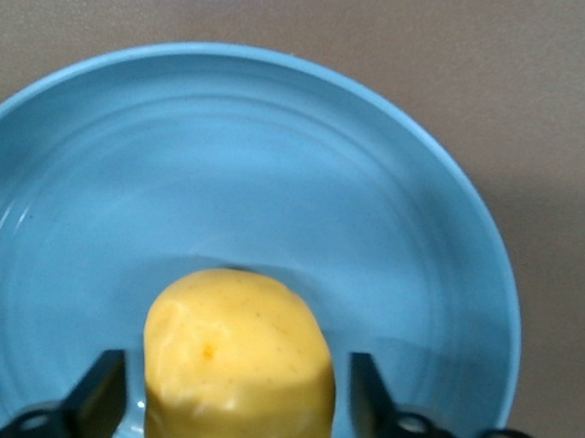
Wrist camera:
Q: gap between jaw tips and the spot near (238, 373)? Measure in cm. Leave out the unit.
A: 4
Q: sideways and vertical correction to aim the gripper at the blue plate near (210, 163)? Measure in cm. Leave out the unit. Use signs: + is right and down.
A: -1, -7
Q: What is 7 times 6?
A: 42
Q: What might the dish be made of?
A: It seems to be made of glazed ceramic or plastic.
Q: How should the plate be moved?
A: Keep it level and grip the rim.
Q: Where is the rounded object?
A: The rounded yellow object is on the blue plate, between the gripper's fingers.
